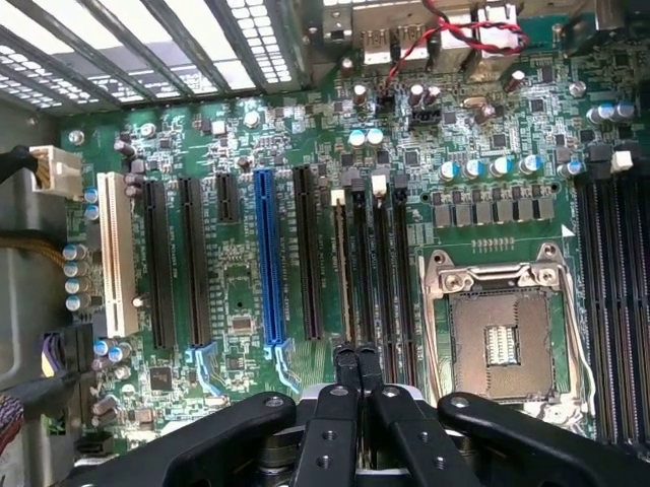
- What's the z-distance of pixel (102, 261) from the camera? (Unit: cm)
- Pixel (102, 261) has a depth from the camera of 22.0 cm.
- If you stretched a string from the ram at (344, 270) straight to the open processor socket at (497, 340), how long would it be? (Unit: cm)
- The Euclidean distance from the ram at (344, 270) to the open processor socket at (497, 340) measures 8.6 cm.
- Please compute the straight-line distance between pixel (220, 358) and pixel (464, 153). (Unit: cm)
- The distance from pixel (220, 358) to pixel (464, 153) is 16.9 cm.
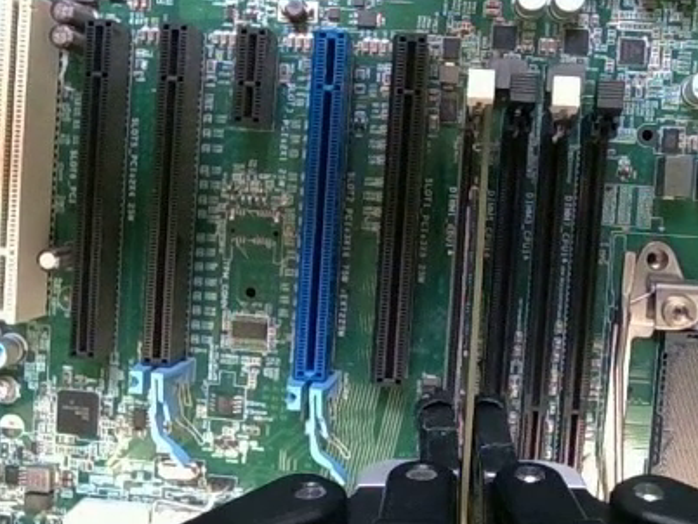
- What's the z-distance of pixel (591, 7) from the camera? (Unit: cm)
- Pixel (591, 7) has a depth from the camera of 17.1 cm.
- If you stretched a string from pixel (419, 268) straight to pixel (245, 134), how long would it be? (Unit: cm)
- The Euclidean distance from pixel (419, 268) to pixel (245, 134) measures 5.9 cm.
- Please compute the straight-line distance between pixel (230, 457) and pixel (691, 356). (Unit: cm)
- The distance from pixel (230, 457) to pixel (691, 356) is 12.7 cm.
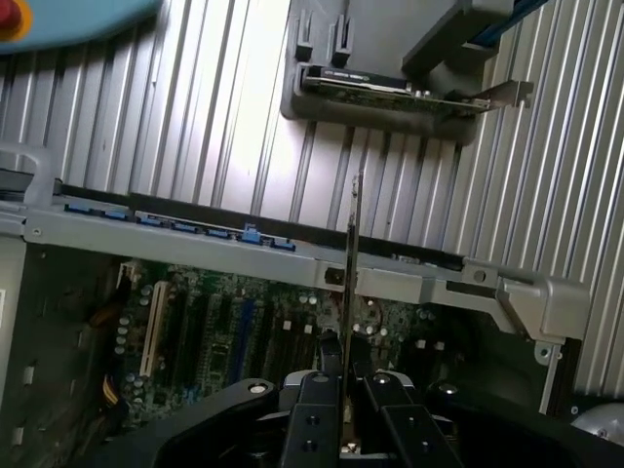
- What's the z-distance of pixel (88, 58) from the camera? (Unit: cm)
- Pixel (88, 58) has a depth from the camera of 35.2 cm.
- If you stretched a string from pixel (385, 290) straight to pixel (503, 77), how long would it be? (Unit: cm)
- The Euclidean distance from pixel (385, 290) to pixel (503, 77) measures 32.0 cm.
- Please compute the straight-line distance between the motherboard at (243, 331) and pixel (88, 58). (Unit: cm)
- The distance from the motherboard at (243, 331) to pixel (88, 58) is 29.3 cm.
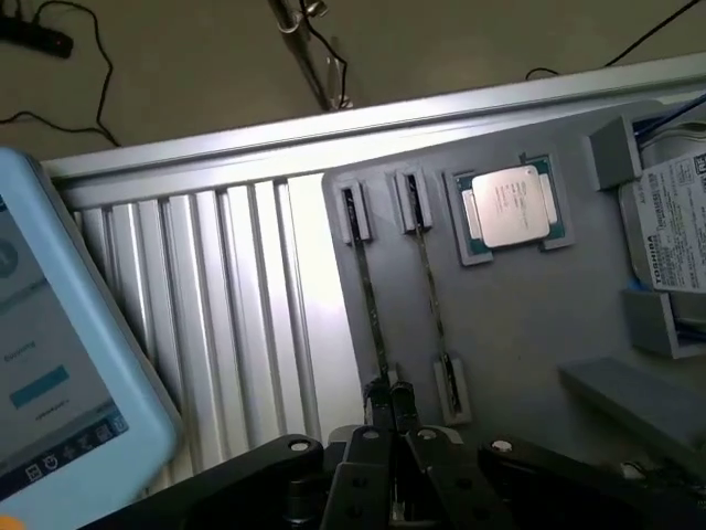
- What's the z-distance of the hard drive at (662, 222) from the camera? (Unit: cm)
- The hard drive at (662, 222) has a depth from the camera of 20.9 cm.
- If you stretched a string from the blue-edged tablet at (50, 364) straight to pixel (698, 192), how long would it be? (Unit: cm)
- The Euclidean distance from the blue-edged tablet at (50, 364) to pixel (698, 192) measures 34.3 cm.
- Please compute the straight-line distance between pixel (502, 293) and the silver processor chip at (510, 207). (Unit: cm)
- The distance from pixel (502, 293) to the silver processor chip at (510, 207) is 5.1 cm.
